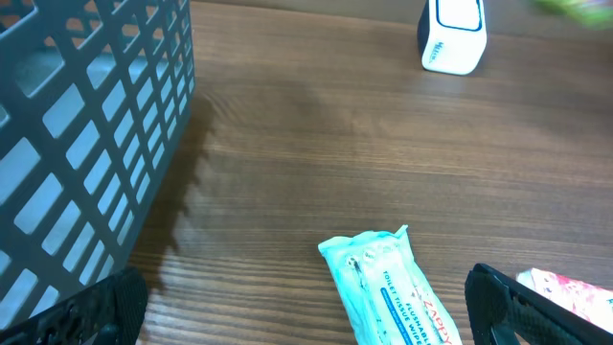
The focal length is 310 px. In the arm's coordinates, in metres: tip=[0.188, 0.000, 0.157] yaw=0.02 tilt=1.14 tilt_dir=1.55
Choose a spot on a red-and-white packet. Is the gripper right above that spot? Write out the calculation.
Red-and-white packet: pixel (584, 298)
Spot straight below the gripper: below the picture
Gap right in the picture ≈ 0.243 m
Gap up in the picture ≈ 0.046 m
Picture right, in the arm's axes = (cos(yaw), sin(yaw)) = (cos(0.02), sin(0.02)) = (1.000, 0.020)
Picture up, in the arm's axes = (-sin(yaw), cos(yaw)) = (-0.020, 1.000)
Move = gap right × picture right + gap up × picture up = 0.243 × (1.000, 0.020) + 0.046 × (-0.020, 1.000) = (0.242, 0.051) m
New position = tip + move = (0.188, 0.000) + (0.242, 0.051) = (0.430, 0.051) m
Distance to move = √(0.242² + 0.051²) = 0.247 m
Lined up (within 0.02 m)? 0.247 ≥ 0.02, so no
